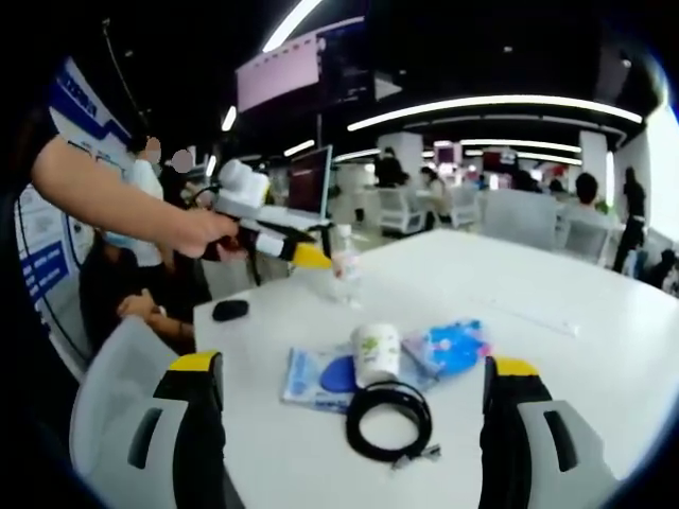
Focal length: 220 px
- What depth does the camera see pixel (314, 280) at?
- 65.0cm
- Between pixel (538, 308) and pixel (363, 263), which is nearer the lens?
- pixel (538, 308)
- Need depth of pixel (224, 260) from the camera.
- 30.2cm
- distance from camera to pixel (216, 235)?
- 26.5cm
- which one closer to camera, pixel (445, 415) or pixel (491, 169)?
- pixel (445, 415)
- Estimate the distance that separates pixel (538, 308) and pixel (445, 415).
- 37.4cm
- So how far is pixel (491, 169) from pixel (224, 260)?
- 354.1cm
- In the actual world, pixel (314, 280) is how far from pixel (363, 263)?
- 18.6cm
